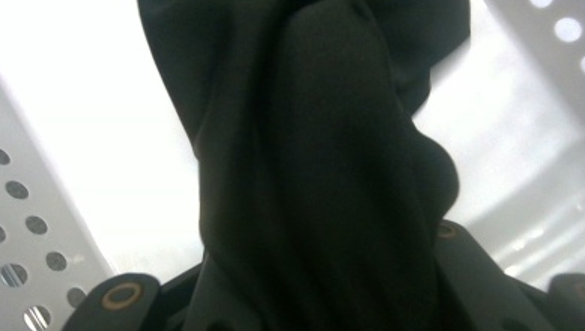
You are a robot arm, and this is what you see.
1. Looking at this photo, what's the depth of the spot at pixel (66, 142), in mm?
~141 mm.
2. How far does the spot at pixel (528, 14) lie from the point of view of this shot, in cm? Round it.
~12 cm.
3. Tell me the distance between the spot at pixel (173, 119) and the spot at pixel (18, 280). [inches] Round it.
~3 in.
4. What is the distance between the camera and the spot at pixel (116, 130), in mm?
~140 mm.
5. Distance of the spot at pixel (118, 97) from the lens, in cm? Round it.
~14 cm.
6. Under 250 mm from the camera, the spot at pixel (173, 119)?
Yes.
